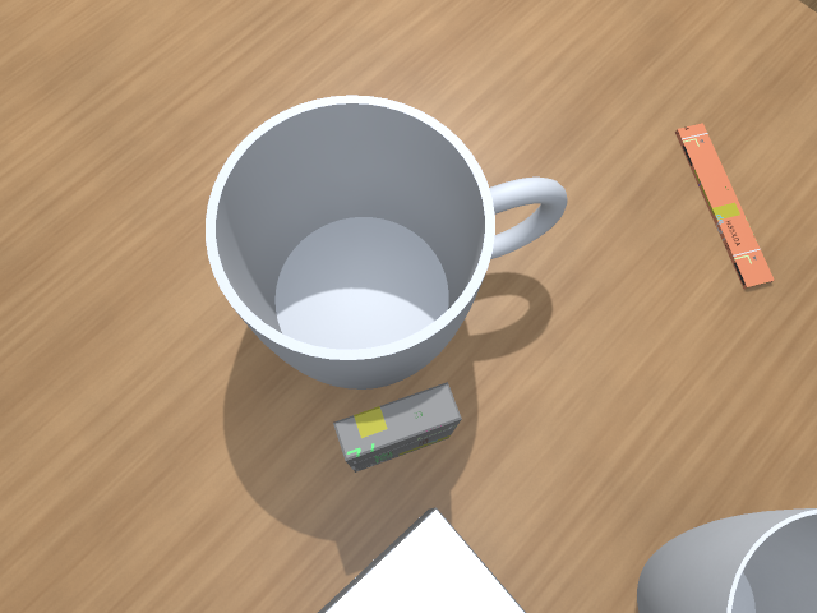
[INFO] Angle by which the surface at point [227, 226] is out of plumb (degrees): 1 deg
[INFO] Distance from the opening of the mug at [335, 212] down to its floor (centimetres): 8 cm
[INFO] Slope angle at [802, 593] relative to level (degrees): 79 deg
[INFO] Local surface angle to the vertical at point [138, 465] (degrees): 90 deg
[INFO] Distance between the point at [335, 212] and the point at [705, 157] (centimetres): 19 cm
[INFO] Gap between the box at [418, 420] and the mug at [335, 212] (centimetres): 1 cm
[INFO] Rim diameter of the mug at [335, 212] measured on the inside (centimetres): 9 cm
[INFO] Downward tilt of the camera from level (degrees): 72 deg
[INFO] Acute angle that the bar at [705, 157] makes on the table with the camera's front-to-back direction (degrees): 18 deg
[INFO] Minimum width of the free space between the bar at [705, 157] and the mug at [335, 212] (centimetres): 10 cm
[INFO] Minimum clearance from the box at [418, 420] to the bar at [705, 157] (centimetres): 16 cm
